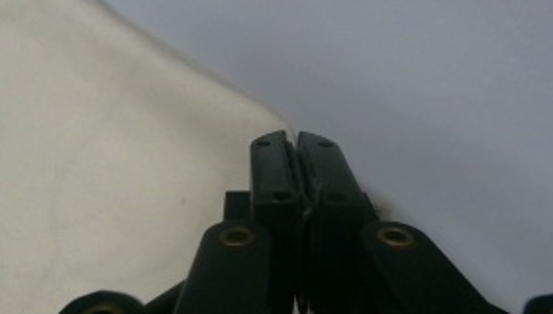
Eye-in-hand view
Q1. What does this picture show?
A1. It shows a black robot gripper in front of a cream, cloth-like surface and a pale bluish-grey surface.

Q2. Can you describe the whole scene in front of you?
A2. My black gripper fingers reach up from the bottom of the view, with round metal-ringed fasteners on their joints. Behind them, a smooth cream surface that looks like cloth fills the left side, and a plain pale bluish-grey surface fills the right. The image is soft and a little blurry.

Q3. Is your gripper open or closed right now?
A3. Closed, or very nearly so.

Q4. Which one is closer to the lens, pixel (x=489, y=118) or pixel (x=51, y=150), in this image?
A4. pixel (x=51, y=150)

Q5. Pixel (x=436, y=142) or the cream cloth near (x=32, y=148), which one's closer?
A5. the cream cloth near (x=32, y=148)

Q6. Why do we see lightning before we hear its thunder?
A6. Light travels through air much faster than sound does.

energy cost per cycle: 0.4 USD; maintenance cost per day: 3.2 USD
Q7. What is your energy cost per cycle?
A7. 0.4 USD

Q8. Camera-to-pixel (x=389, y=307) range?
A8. around 62 millimetres

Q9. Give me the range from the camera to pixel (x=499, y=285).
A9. around 132 millimetres

